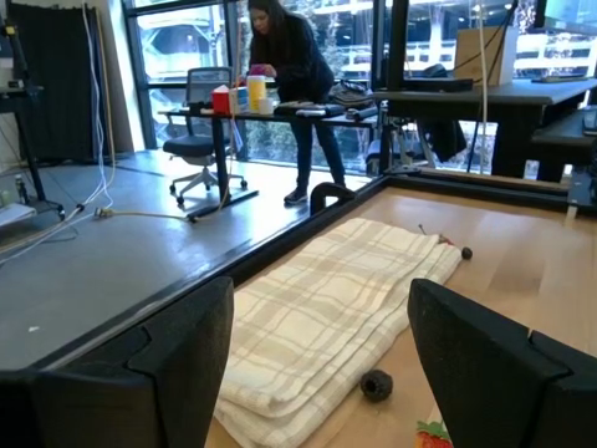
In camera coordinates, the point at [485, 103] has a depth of 994 mm.
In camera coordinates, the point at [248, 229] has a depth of 2674 mm.
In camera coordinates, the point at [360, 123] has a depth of 2133 mm.
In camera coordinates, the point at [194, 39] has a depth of 3999 mm.
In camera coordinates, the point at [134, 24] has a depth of 4170 mm.
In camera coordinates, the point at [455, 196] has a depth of 738 mm.
